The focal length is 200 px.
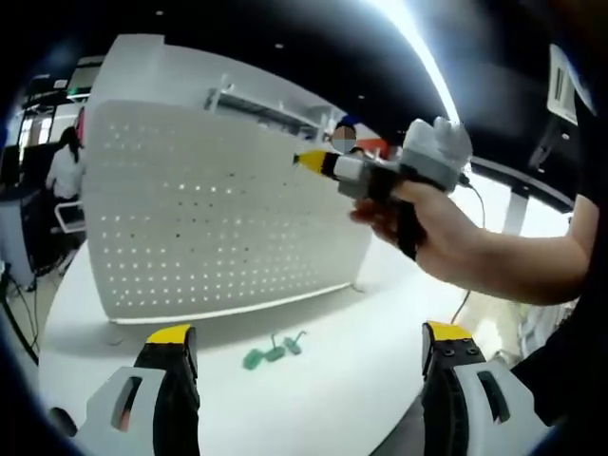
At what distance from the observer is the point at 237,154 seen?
28.6 centimetres

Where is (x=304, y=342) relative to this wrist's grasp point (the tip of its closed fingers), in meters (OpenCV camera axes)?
(-0.003, 0.171, 0.241)

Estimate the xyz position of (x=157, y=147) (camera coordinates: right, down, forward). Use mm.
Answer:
(-206, -117, 203)

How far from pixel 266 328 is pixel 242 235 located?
0.197 metres

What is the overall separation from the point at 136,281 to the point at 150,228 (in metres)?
0.100

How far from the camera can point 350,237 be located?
1.834ft

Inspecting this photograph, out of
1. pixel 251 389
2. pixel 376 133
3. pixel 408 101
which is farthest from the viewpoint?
pixel 376 133

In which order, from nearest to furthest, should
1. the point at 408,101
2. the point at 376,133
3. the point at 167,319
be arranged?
1. the point at 167,319
2. the point at 408,101
3. the point at 376,133

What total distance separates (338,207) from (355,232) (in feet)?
0.408

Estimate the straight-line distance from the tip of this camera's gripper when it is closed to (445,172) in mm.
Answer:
173

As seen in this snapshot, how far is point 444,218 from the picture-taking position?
142 millimetres

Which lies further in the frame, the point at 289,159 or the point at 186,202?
the point at 289,159

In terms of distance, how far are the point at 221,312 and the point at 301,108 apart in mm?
3358

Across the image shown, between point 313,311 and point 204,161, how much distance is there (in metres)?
0.409

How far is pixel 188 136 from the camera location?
22.6 centimetres

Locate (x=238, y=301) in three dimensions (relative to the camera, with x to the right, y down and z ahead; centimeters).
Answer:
(-14.4, 14.5, 39.2)

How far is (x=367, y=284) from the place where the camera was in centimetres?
69.1

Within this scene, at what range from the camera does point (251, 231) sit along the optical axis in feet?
1.163

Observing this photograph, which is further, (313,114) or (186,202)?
(313,114)

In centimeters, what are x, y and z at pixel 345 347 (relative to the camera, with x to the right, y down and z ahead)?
(8.0, 24.1, 37.2)

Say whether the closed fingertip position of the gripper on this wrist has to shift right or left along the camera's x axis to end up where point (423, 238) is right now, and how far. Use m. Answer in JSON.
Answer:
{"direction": "right", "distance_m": 0.119}

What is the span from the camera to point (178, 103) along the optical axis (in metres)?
1.764

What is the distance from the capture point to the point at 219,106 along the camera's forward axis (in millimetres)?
2050

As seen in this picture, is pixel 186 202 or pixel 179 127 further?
pixel 186 202

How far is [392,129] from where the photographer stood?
3.639 m

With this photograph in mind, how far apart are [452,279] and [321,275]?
16.29 inches

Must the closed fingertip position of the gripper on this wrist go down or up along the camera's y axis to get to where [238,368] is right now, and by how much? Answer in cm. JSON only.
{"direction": "down", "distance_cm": 17.2}
